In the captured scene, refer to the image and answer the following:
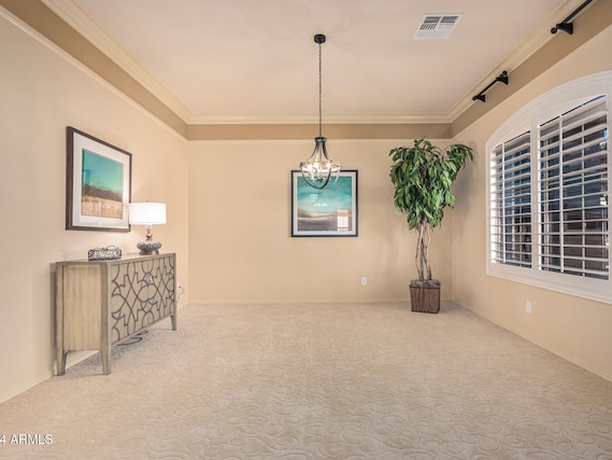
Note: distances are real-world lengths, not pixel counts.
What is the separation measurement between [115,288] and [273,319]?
2.03m

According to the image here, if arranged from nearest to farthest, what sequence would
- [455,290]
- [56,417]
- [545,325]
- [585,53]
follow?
[56,417], [585,53], [545,325], [455,290]

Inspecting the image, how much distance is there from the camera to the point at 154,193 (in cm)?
439

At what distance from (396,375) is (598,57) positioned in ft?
9.34

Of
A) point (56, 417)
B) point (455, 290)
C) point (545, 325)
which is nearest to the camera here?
point (56, 417)

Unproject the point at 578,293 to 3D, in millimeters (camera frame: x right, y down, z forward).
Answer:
(2209, 515, 2732)

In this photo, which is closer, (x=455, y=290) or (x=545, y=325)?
(x=545, y=325)

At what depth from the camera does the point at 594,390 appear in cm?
229

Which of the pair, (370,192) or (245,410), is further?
(370,192)

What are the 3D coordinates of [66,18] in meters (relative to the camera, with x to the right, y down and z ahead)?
(-1.90, -1.68, 2.85)

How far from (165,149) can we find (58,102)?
6.18ft

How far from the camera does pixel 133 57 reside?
3667 millimetres

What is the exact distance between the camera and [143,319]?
3.30 m

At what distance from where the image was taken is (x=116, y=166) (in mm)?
3554

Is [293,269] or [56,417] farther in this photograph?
[293,269]

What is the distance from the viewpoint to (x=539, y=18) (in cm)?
291

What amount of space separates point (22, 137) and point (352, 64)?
2.96 m

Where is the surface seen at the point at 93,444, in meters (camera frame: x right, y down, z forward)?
(-1.09, 1.10, 1.84)

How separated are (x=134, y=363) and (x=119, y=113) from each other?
244 cm

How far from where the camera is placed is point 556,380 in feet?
8.06

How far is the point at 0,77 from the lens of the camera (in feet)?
7.61

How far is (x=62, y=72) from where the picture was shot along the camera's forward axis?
285 cm

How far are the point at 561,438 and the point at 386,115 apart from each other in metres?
4.53
